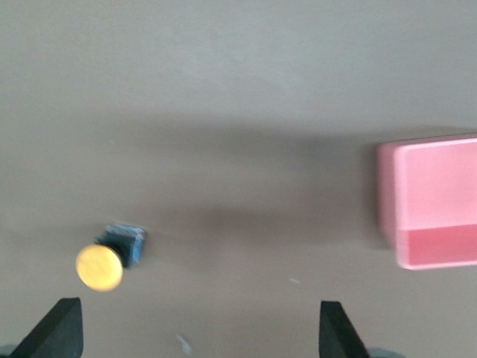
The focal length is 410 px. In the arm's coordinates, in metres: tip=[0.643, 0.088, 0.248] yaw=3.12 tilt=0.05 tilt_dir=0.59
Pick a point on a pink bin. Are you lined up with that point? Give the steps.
Pink bin: at (472, 199)
Where the gripper would land: (228, 186)
Error right in the image ≈ 0.246 m
Error up in the image ≈ -0.015 m
Image right, in the arm's axes = (cos(yaw), sin(yaw)) = (cos(3.12), sin(3.12)) = (-1.000, 0.022)
Image up, in the arm's axes = (-sin(yaw), cos(yaw)) = (-0.022, -1.000)
Move = error right · image right + error up · image up = 0.246 · (-1.000, 0.022) + (-0.015) · (-0.022, -1.000) = (-0.246, 0.020) m
New position = tip + move = (0.643, 0.088) + (-0.246, 0.020) = (0.397, 0.108) m
Distance to move = √((-0.246)² + 0.020²) = 0.247 m
Lined up (within 0.02 m)? 0.247 ≥ 0.02, so no
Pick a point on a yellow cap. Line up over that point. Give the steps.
Yellow cap: at (97, 262)
Where the gripper would land: (228, 186)
Error right in the image ≈ -0.109 m
Error up in the image ≈ -0.049 m
Image right, in the arm's axes = (cos(yaw), sin(yaw)) = (cos(3.12), sin(3.12)) = (-1.000, 0.022)
Image up, in the arm's axes = (-sin(yaw), cos(yaw)) = (-0.022, -1.000)
Move = error right · image right + error up · image up = -0.109 · (-1.000, 0.022) + (-0.049) · (-0.022, -1.000) = (0.110, 0.047) m
New position = tip + move = (0.643, 0.088) + (0.110, 0.047) = (0.753, 0.135) m
Distance to move = √(0.110² + 0.047²) = 0.120 m
Lined up to begin with (within 0.02 m)? 0.120 ≥ 0.02, so no
